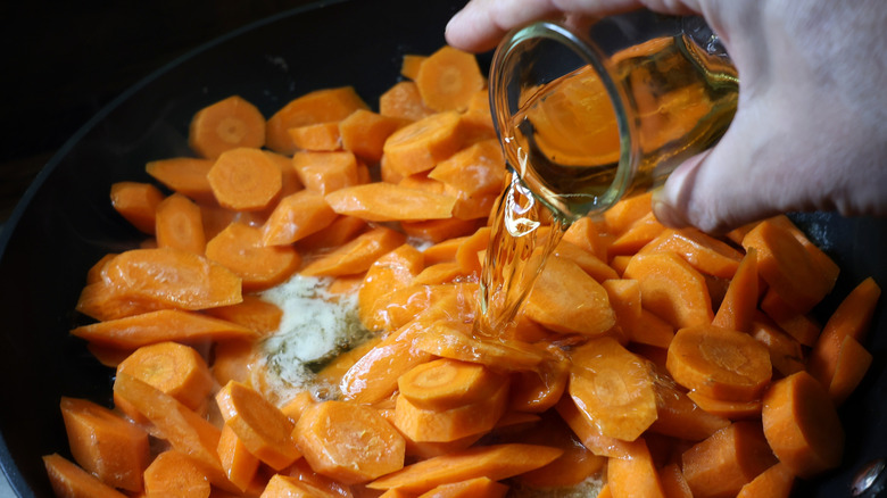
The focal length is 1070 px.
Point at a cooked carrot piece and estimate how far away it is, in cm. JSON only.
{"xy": [469, 466], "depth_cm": 28.6}
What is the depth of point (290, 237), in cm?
36.6
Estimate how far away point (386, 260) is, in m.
0.35
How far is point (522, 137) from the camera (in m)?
0.28
